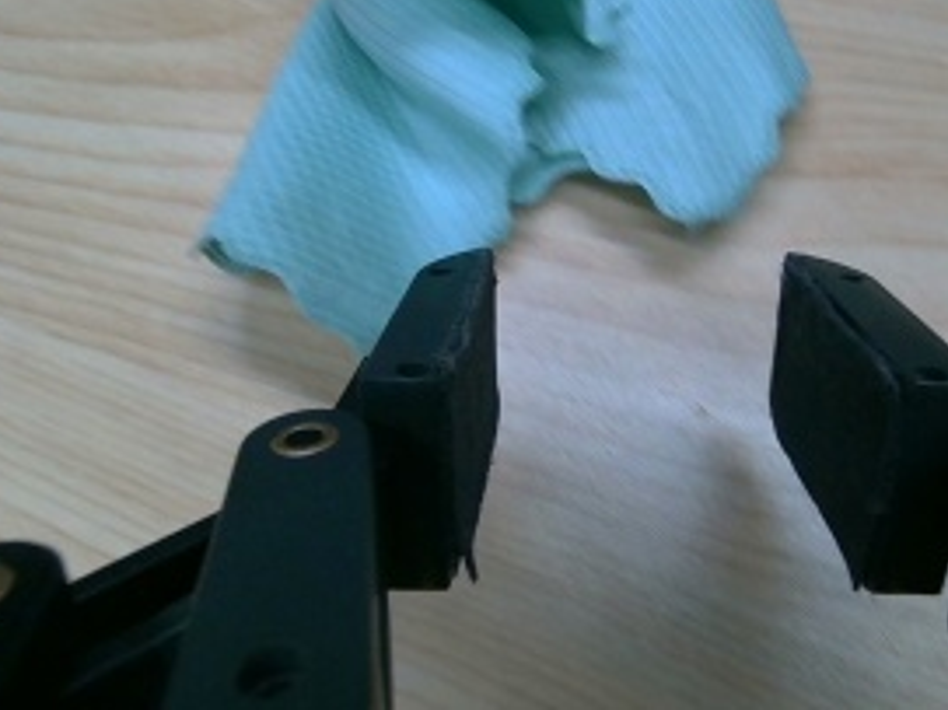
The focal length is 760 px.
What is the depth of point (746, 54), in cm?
14.7
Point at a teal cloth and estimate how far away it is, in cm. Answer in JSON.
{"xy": [543, 40], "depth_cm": 14.9}
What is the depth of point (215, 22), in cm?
17.2
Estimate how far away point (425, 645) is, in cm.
10.4
